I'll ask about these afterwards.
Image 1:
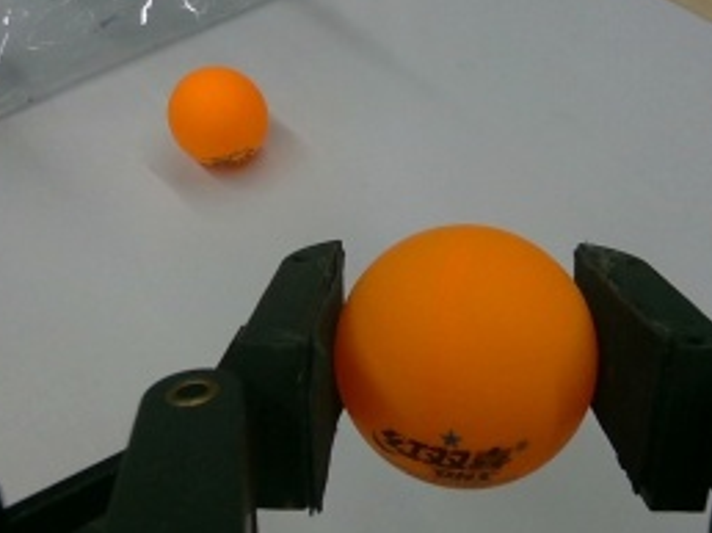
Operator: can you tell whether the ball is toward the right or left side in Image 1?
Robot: Left.
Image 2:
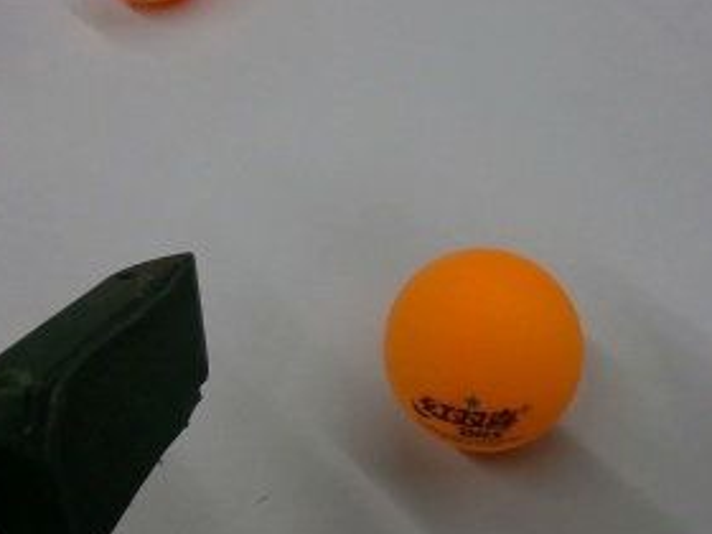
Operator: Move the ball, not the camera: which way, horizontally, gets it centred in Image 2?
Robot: Left.
